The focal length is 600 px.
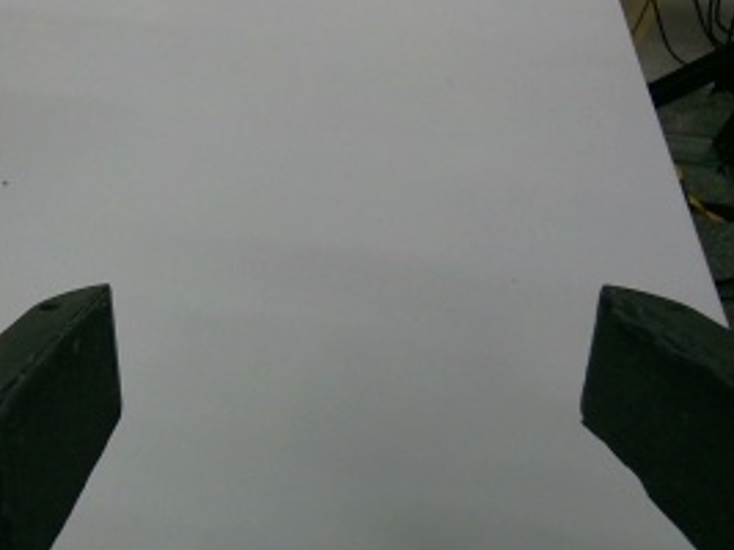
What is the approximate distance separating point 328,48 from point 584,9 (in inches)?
5.26

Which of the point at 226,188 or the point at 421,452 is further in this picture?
the point at 226,188

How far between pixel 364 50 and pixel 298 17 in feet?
0.13

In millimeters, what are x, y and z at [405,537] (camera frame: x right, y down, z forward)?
(8, 58, 133)

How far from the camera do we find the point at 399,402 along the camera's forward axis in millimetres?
155

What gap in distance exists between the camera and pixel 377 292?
0.18m

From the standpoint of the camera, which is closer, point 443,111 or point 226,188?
point 226,188

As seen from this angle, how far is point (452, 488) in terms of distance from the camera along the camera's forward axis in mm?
142

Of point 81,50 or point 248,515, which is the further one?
point 81,50

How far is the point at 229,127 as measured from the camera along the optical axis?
22.1cm

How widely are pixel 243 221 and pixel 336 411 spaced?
72 mm

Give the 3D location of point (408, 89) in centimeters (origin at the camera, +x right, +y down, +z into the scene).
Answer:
(1.6, -7.6, 24.7)

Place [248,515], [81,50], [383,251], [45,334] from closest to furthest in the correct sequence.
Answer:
[45,334], [248,515], [383,251], [81,50]

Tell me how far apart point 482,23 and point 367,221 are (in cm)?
14.7

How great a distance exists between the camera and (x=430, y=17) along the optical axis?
0.946 ft

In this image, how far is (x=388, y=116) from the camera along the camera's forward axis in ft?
0.77

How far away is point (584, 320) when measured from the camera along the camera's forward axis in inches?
7.05

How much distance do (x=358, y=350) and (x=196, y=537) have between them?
6.3 centimetres

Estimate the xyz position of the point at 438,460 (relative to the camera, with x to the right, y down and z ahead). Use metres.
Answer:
(0.017, 0.045, 0.146)

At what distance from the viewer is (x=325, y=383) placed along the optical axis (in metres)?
0.16

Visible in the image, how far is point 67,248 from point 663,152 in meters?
0.21

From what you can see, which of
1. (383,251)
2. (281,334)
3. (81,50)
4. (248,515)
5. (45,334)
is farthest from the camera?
(81,50)

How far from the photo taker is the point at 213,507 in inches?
5.18
